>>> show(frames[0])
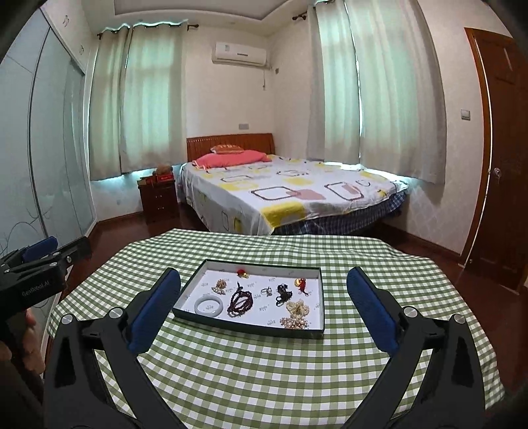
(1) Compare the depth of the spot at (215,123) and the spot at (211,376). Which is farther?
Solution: The spot at (215,123).
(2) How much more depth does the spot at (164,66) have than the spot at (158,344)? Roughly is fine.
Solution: 163 cm.
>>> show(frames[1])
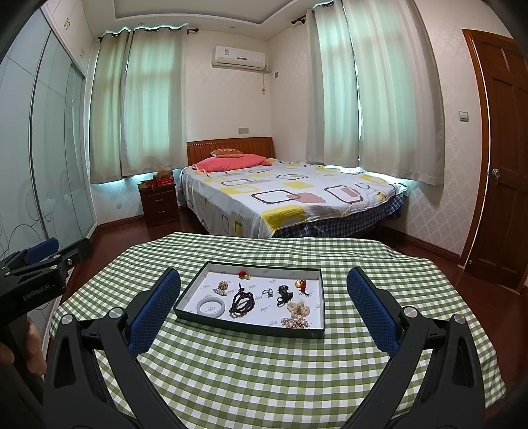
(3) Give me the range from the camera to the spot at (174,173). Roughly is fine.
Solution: 247 cm.
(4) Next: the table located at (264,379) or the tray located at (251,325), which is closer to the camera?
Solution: The table.
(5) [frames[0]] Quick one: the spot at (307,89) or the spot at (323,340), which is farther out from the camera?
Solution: The spot at (307,89).
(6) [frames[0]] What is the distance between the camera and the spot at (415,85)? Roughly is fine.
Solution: 108 cm.
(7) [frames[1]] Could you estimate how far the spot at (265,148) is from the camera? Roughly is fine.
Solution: 313 cm.
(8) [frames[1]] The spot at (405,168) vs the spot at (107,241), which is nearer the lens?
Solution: The spot at (405,168).
